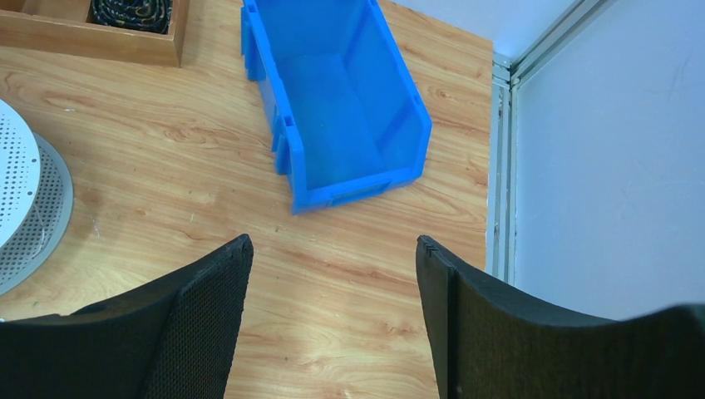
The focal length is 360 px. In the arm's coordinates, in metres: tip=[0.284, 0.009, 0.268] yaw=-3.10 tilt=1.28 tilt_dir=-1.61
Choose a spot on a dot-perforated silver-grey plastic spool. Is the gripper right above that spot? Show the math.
Dot-perforated silver-grey plastic spool: pixel (25, 251)
Where the gripper would land: (276, 306)
Error right in the image ~ -0.228 m
Error up in the image ~ 0.036 m
Image right, in the arm's axes = (cos(yaw), sin(yaw)) = (cos(-3.10), sin(-3.10)) = (-0.999, -0.042)
Image up, in the arm's axes = (-sin(yaw), cos(yaw)) = (0.042, -0.999)
Move = error right * image right + error up * image up = -0.228 * (-0.999, -0.042) + 0.036 * (0.042, -0.999) = (0.229, -0.026) m
Goal = tip + move = (0.284, 0.009) + (0.229, -0.026) = (0.513, -0.017) m
Distance to move = sqrt(0.229**2 + (-0.026)**2) = 0.230 m
Lined up (within 0.02 m)? 0.230 >= 0.02, so no
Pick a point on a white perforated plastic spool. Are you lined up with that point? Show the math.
White perforated plastic spool: pixel (21, 169)
Where the gripper would land: (276, 306)
Error right in the image ~ -0.226 m
Error up in the image ~ 0.095 m
Image right, in the arm's axes = (cos(yaw), sin(yaw)) = (cos(-3.10), sin(-3.10)) = (-0.999, -0.042)
Image up, in the arm's axes = (-sin(yaw), cos(yaw)) = (0.042, -0.999)
Move = error right * image right + error up * image up = -0.226 * (-0.999, -0.042) + 0.095 * (0.042, -0.999) = (0.230, -0.085) m
Goal = tip + move = (0.284, 0.009) + (0.230, -0.085) = (0.514, -0.076) m
Distance to move = sqrt(0.230**2 + (-0.085)**2) = 0.245 m
Lined up (within 0.02 m)? 0.245 >= 0.02, so no
